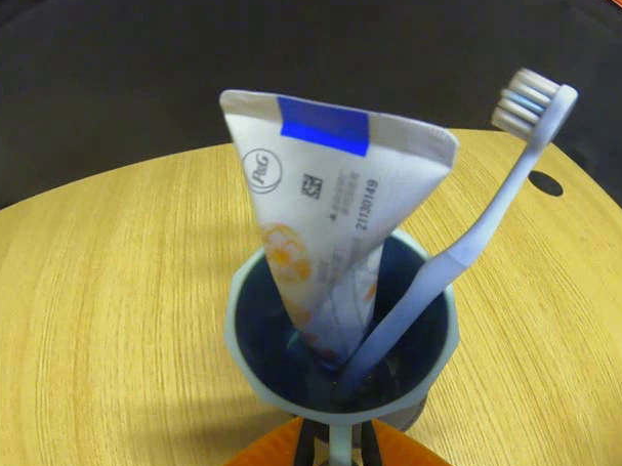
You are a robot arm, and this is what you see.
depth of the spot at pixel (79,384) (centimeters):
26.6
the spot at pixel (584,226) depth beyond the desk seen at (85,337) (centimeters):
12.4
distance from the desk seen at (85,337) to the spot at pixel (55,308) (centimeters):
8.8
